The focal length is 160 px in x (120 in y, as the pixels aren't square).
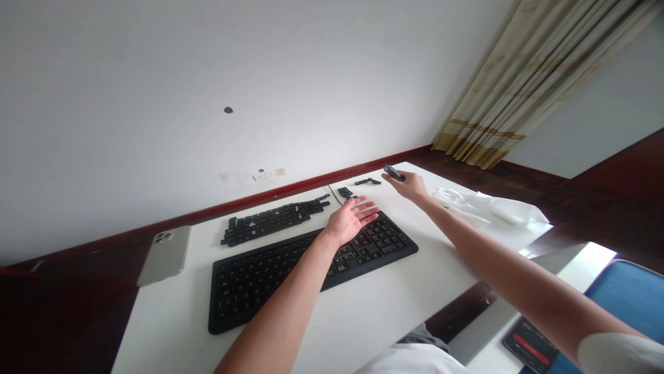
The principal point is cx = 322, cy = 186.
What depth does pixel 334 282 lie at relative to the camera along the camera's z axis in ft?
0.989

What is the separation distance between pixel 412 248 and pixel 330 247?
187mm

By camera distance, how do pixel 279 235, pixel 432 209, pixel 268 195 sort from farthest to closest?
pixel 268 195, pixel 279 235, pixel 432 209

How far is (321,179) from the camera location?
1.559 meters

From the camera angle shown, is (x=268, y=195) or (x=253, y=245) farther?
(x=268, y=195)

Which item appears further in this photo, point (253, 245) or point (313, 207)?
point (313, 207)

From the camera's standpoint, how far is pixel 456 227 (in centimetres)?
32.3

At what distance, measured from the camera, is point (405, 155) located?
2.174m

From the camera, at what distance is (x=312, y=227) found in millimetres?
418

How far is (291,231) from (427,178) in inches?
20.91

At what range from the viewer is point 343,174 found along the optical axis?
1.728 metres

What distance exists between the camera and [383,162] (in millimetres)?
2058

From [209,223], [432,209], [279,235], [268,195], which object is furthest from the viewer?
[268,195]

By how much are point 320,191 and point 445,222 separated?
34.9 centimetres

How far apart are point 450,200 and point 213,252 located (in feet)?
2.162

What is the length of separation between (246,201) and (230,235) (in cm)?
101.4

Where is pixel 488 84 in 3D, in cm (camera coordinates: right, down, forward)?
(154.9, -126.2, 149.8)

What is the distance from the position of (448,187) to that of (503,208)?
0.494 feet

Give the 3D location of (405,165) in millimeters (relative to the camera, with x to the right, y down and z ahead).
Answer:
(340, -111, 666)

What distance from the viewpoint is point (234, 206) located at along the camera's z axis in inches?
50.82

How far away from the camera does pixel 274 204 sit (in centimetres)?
50.4

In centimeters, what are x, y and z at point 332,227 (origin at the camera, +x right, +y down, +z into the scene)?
(2.0, 11.4, 33.9)

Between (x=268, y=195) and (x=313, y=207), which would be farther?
(x=268, y=195)
